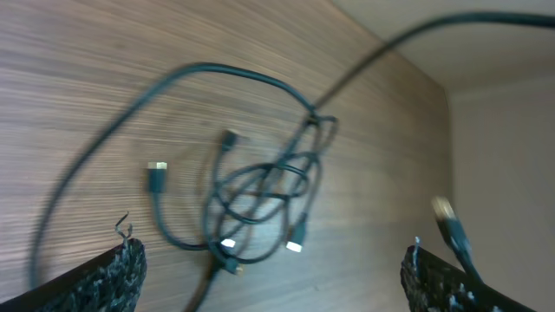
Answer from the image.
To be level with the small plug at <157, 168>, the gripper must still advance 0.165 m.
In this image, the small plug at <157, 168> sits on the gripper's left.
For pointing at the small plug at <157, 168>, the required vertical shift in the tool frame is down.
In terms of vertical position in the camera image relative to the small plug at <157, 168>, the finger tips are further down.
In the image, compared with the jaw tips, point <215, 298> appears lower.
